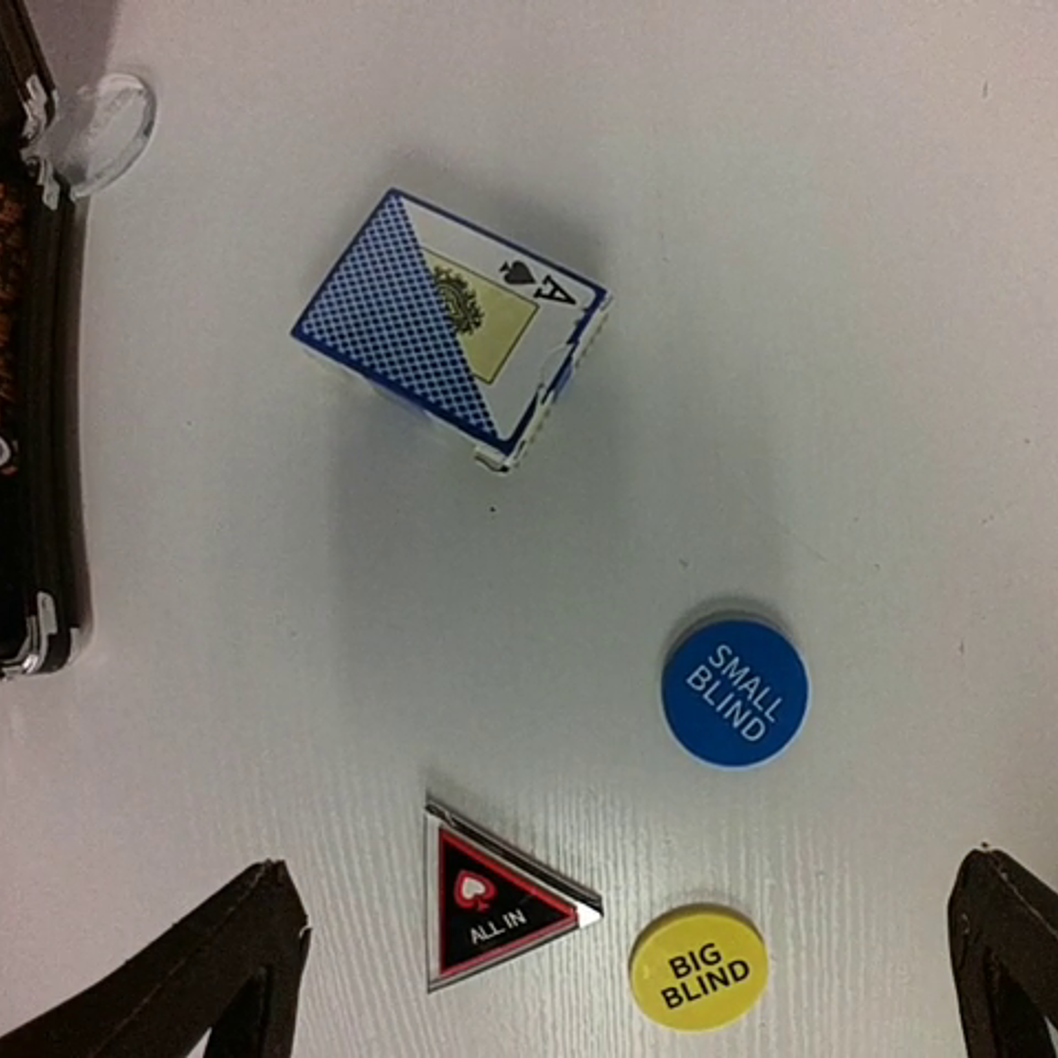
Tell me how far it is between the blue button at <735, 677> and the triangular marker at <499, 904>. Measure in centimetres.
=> About 11.2 cm
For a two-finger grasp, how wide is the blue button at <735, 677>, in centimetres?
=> About 4.9 cm
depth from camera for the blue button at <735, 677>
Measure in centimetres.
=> About 24.9 cm
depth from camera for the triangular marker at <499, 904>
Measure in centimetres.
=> About 23.3 cm
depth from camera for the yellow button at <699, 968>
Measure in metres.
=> About 0.237 m
